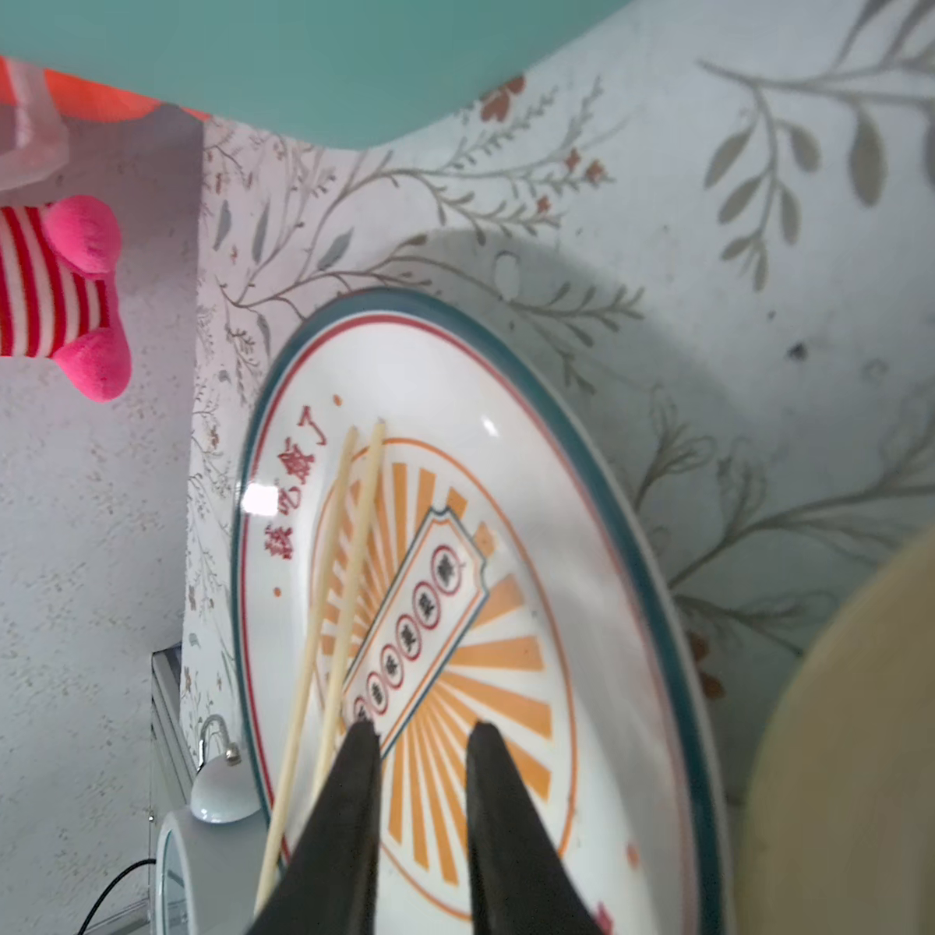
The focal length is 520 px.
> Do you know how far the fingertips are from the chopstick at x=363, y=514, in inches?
around 3.4in
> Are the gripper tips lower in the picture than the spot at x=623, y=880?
no
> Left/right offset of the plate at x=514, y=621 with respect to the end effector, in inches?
0.8in to the right
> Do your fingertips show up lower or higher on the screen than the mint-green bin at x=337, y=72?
lower
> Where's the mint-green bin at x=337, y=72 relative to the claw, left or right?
left
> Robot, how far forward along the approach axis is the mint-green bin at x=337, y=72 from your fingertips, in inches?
around 3.2in
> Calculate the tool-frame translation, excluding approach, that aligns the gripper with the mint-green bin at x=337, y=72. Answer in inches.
0.8in to the left, then 4.3in up
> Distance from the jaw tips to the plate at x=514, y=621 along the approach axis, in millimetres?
around 32mm
